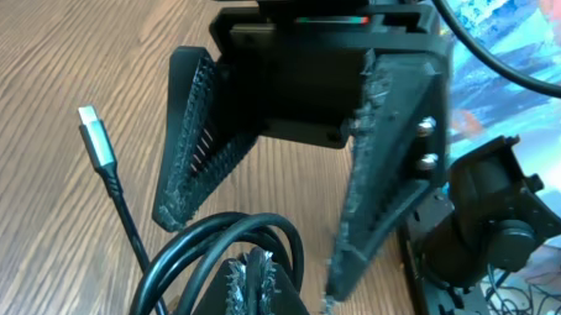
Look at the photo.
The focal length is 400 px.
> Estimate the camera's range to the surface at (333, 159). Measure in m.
0.529 m from the camera.
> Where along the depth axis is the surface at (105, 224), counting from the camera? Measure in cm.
That's 37.2 cm.
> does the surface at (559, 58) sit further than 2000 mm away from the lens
no
